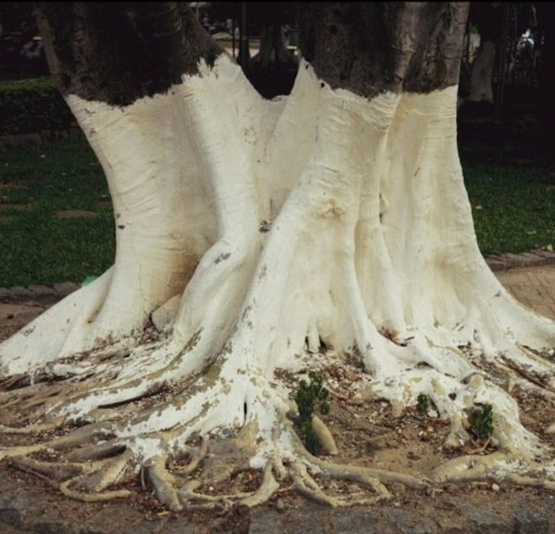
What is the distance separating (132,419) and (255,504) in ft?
2.71

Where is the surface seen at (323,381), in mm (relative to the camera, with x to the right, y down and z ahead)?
(222, 549, 5016)

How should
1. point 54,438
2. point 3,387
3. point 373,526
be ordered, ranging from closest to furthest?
1. point 373,526
2. point 54,438
3. point 3,387

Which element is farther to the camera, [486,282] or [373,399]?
[486,282]

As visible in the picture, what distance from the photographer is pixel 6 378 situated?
5.44 m

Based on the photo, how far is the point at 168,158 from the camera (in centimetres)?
549

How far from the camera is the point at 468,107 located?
2027 centimetres

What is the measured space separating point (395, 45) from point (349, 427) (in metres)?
1.69

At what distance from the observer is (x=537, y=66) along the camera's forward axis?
915 inches

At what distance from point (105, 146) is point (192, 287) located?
92 cm

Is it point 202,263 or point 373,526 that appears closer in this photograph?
point 373,526

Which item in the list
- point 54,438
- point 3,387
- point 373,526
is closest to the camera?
point 373,526

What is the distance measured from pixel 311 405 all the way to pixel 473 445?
0.74 metres

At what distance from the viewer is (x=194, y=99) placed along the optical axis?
519 centimetres

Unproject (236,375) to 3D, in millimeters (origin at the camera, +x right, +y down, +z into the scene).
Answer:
(-184, 484, 4668)

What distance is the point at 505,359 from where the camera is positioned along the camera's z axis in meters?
5.57

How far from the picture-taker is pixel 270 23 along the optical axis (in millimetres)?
22297

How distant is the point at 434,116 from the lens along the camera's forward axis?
207 inches

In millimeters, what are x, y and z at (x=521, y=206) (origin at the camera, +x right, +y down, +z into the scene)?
(2582, -642, 11062)

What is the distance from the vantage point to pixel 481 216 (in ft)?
34.3

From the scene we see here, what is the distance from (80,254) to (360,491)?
16.8 feet

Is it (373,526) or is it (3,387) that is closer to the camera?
(373,526)

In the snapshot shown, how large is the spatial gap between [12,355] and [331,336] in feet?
5.68
